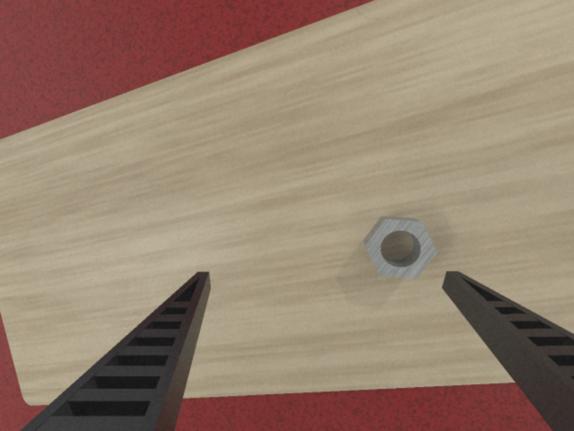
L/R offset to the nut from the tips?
right: 5.9 cm
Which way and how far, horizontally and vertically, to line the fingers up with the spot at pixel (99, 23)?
left: 14.5 cm and up: 10.4 cm
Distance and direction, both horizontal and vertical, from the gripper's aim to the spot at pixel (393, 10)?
right: 5.0 cm and up: 10.2 cm
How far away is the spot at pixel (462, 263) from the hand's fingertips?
11.4 cm
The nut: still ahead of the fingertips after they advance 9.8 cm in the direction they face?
nope
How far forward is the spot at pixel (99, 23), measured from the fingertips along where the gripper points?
16.9 cm
